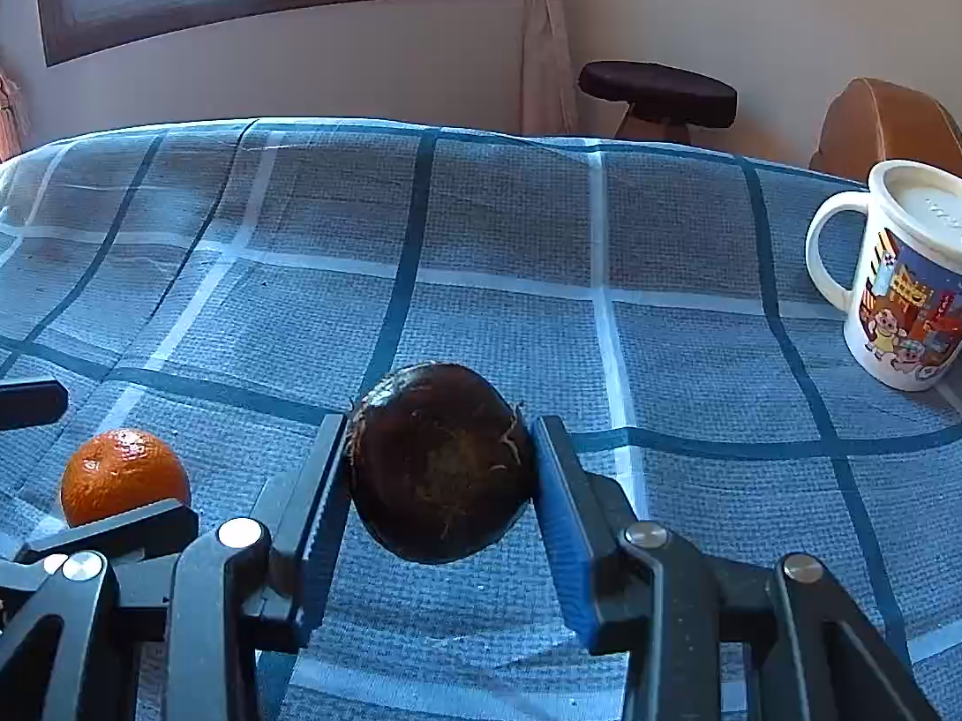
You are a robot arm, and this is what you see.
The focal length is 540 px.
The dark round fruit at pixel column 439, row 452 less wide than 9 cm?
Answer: yes
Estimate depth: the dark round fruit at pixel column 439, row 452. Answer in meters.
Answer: 0.10 m
